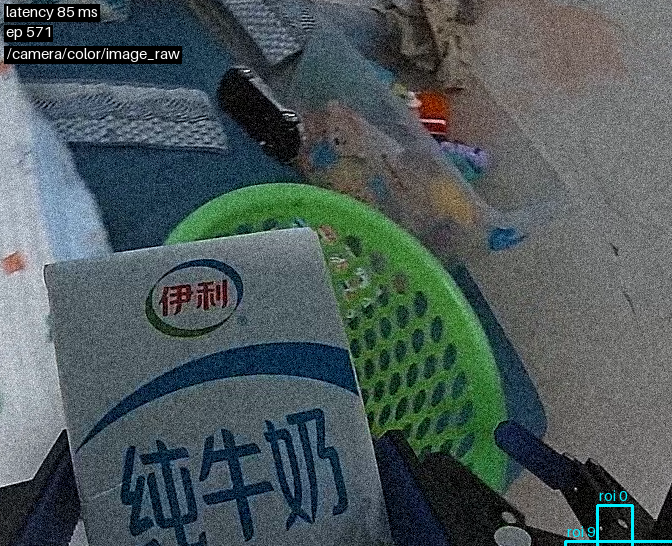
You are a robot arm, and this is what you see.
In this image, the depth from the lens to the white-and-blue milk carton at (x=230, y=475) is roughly 9.4 cm.
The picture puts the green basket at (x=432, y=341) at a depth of 39.8 cm.
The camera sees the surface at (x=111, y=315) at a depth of 9.7 cm.
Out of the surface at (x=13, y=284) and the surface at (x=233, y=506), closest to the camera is the surface at (x=233, y=506).
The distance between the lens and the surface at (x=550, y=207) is 73.3 cm.
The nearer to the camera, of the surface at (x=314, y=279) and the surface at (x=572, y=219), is the surface at (x=314, y=279).
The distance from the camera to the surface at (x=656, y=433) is 76.0 cm.
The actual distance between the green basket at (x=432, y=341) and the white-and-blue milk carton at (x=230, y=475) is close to 31.9 cm.
